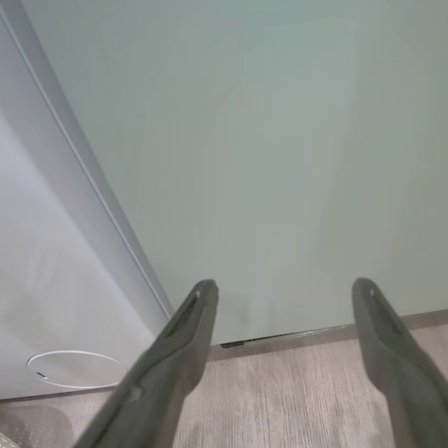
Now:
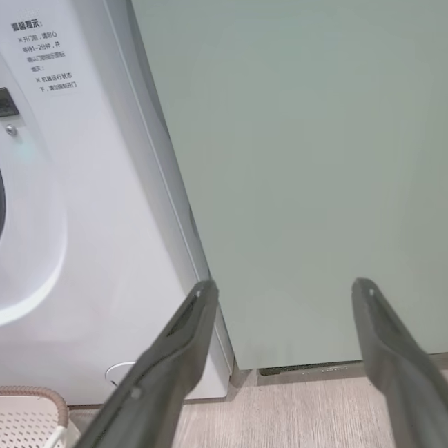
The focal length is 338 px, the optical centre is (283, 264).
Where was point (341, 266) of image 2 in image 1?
[310, 219]
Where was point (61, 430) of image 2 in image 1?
out of view
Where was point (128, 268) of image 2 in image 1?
[14, 235]
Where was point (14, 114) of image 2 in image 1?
out of view
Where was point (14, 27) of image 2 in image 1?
out of view
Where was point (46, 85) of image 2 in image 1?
out of view
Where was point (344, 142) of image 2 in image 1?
[310, 31]
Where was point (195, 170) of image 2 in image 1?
[84, 80]
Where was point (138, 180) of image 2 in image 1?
out of view
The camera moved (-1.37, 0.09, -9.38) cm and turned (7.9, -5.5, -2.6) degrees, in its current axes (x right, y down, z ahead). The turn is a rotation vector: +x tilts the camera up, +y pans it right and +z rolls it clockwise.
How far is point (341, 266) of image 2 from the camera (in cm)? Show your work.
Match in image 1: (310, 219)
Lens distortion: small
Without the rotation = (310, 219) rotated by (-7.9, 5.5, 2.6) degrees = (344, 268)
Disparity in x = 344 - 341 = 3 px, too small to triangulate
Depth by eye ≈ 40.7 cm
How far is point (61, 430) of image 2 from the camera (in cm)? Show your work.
Match in image 1: out of view, so can't triangulate
Depth by eye ≈ 41.2 cm
